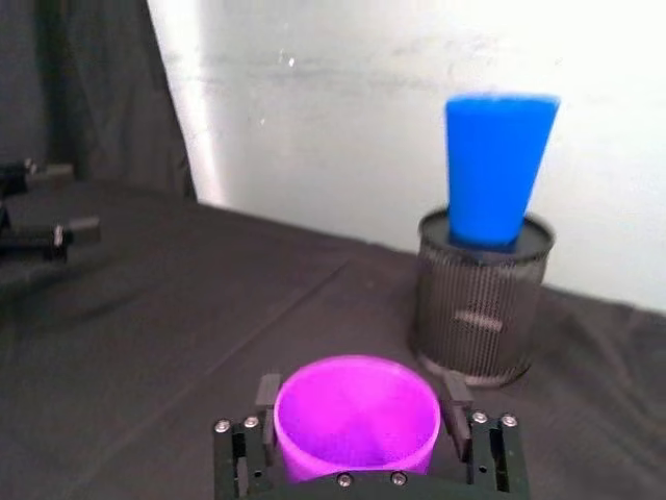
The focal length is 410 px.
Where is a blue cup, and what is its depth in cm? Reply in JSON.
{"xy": [497, 134], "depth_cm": 21.8}
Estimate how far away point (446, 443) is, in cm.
23.8
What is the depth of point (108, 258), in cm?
46.0
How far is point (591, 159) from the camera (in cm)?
58.0
